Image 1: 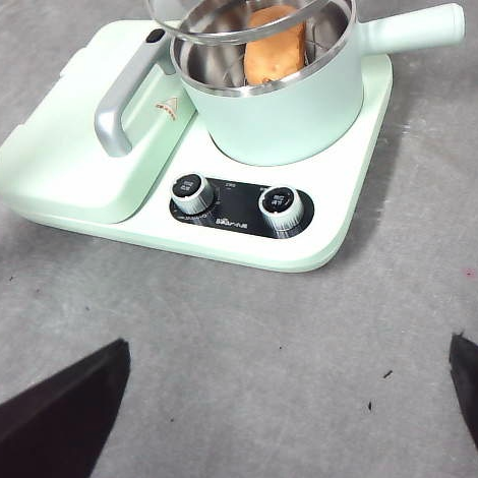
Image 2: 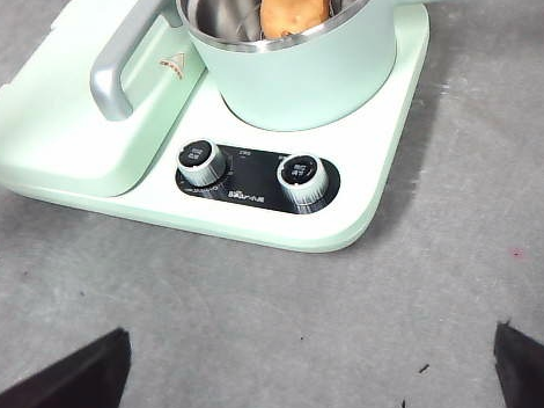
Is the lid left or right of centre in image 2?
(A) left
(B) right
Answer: A
